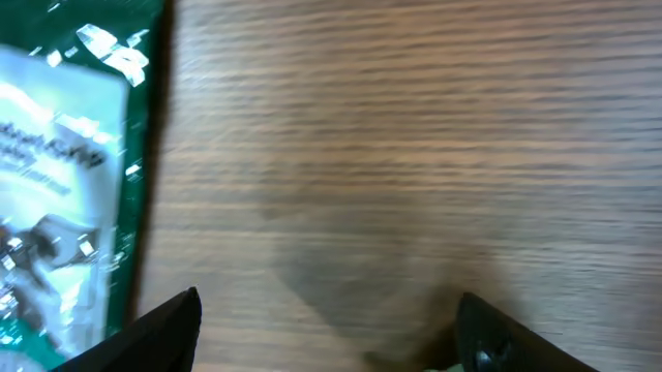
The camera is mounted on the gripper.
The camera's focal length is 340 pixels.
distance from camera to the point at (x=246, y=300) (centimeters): 13.1
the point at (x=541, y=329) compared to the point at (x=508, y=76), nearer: point at (x=508, y=76)
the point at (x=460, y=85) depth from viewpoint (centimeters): 9.6
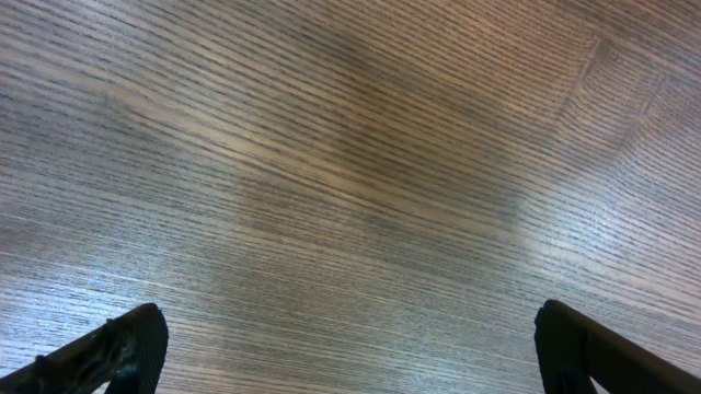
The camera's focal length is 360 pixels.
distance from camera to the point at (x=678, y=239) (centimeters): 17.9
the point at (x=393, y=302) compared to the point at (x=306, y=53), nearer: point at (x=306, y=53)
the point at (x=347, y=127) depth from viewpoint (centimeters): 13.7
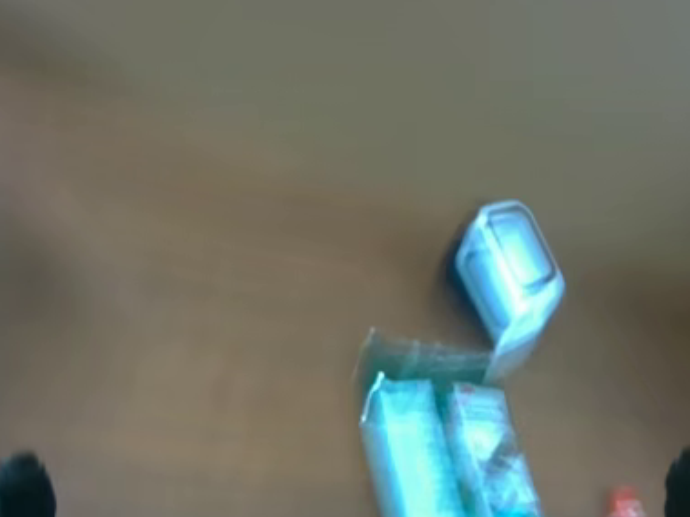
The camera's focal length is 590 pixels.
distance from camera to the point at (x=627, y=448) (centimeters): 55.3
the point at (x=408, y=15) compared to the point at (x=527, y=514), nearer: point at (x=527, y=514)
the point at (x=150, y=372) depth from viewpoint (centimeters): 42.3
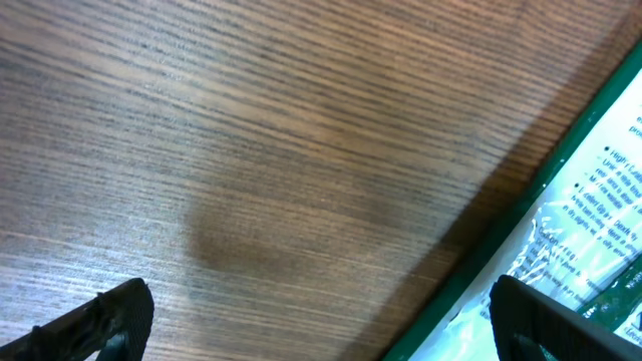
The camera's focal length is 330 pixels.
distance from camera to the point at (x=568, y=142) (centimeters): 11.9
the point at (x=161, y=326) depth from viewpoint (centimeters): 12.3
